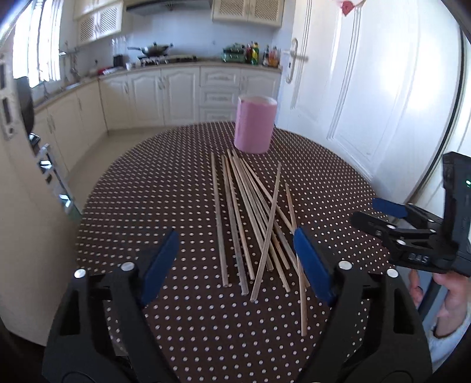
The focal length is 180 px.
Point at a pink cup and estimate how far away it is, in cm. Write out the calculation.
Pixel: (255, 110)
Edge pixels: (235, 122), (273, 126)
Span in pixels = √((273 - 235)² + (126 - 122)²) = 38 px
True span ≈ 7.9 cm
Depth = focal length · true span / span in pixels = 180 · 7.9 / 38 = 37.4 cm
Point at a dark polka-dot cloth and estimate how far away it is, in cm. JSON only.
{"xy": [213, 335], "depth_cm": 12.2}
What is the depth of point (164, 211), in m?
0.229
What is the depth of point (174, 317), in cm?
13.1
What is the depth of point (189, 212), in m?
0.234
